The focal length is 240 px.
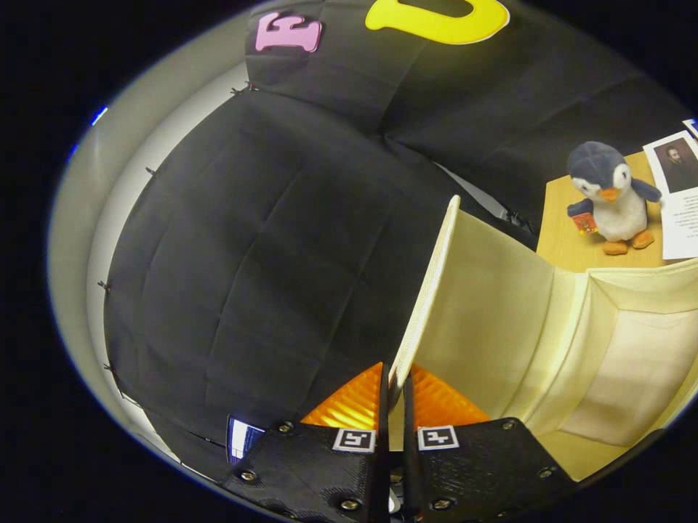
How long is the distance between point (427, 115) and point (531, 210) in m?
0.63

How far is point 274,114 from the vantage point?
849 millimetres

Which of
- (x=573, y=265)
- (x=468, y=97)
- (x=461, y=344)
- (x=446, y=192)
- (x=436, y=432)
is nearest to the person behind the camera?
(x=436, y=432)

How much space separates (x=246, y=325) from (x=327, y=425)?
0.80 metres

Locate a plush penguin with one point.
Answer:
(610, 195)

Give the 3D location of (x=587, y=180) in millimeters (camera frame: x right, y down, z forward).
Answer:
(313, -139, 183)

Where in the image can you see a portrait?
[694, 200]

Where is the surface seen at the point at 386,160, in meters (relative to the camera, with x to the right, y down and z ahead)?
(0.129, -0.460, 0.857)

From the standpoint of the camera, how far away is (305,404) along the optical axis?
2.482 feet

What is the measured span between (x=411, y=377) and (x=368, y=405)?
36 mm

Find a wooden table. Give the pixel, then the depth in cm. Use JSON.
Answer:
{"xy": [564, 240], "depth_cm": 39.2}

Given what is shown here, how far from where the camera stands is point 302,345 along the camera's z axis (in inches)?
30.93

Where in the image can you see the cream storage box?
[640, 364]

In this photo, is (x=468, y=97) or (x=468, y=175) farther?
(x=468, y=175)

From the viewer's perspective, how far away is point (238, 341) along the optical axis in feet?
2.49

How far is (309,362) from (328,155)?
888 millimetres

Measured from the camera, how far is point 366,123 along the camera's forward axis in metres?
0.83

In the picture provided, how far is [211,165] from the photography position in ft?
2.70

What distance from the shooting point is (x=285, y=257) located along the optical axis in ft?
2.69

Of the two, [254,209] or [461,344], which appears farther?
[254,209]

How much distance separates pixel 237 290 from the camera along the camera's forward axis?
782mm
